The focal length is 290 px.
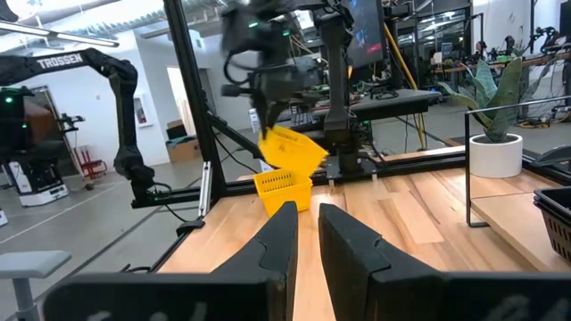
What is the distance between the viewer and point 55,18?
14.076 feet

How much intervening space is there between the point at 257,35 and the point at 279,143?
203 millimetres

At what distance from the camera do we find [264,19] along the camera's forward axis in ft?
1.58

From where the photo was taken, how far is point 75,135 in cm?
457.5

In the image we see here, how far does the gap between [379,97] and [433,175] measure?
584mm

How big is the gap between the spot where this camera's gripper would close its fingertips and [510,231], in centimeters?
37.6

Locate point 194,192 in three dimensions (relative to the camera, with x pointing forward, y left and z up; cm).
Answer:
(86.5, 27.0, -9.0)

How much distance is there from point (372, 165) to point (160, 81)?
17.634 ft

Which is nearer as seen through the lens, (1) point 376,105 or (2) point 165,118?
(1) point 376,105

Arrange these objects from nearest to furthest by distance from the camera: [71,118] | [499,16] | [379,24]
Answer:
[379,24] → [499,16] → [71,118]

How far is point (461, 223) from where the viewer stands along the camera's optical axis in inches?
18.55

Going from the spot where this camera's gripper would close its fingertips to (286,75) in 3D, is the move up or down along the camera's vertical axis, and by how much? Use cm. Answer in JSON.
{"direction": "up", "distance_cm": 17.0}

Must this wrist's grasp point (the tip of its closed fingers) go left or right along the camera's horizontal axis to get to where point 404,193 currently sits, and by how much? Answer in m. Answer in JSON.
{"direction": "right", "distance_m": 0.250}

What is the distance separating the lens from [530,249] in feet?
1.06

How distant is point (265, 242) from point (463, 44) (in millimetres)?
5121

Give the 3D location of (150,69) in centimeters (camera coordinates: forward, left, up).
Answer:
(516.8, 240.6, 164.8)

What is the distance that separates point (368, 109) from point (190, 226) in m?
0.78

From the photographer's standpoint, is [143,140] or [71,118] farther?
[143,140]

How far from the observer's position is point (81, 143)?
15.117 ft

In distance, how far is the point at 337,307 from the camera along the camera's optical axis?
83 mm

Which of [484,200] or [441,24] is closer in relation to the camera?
[484,200]

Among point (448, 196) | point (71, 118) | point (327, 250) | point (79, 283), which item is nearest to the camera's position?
point (79, 283)

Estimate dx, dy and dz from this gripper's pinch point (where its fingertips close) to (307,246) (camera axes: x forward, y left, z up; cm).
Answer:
(38.6, -2.8, -12.6)

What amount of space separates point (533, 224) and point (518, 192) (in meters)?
0.21

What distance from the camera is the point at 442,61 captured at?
4.25 meters

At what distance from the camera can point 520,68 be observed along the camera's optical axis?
0.51m

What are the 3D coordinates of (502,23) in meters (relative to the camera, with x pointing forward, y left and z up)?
(3.950, -3.005, 1.906)
